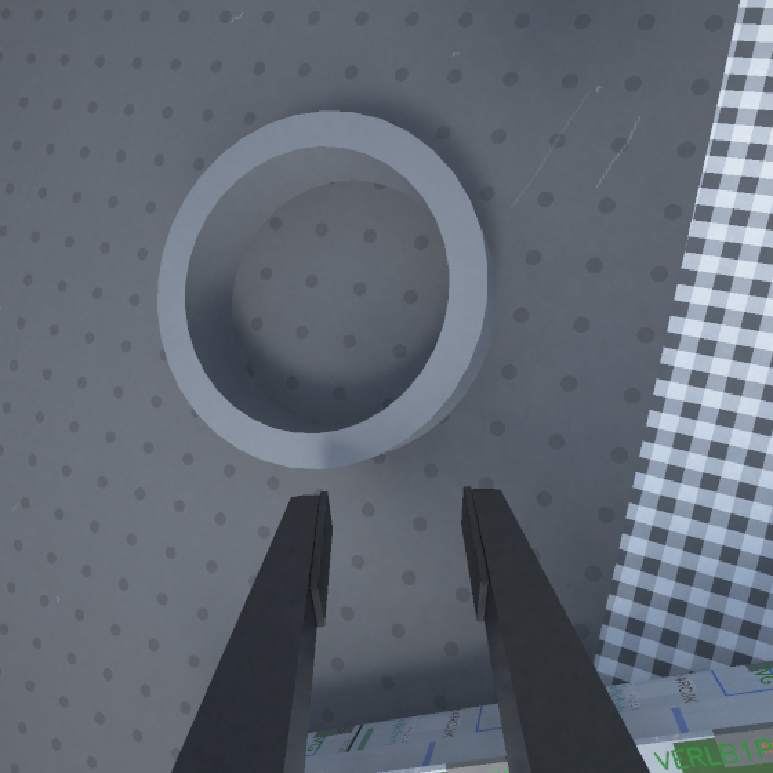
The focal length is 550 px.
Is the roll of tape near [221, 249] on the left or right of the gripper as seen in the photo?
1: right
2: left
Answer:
2
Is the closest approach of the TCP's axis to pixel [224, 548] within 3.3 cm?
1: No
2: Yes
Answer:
1
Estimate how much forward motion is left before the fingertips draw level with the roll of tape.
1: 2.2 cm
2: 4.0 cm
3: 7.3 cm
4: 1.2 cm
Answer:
3
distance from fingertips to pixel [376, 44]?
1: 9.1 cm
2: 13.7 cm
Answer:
2
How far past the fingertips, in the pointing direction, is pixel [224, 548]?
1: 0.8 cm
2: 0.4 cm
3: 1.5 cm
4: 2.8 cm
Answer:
4
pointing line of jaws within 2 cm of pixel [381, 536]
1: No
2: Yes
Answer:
1
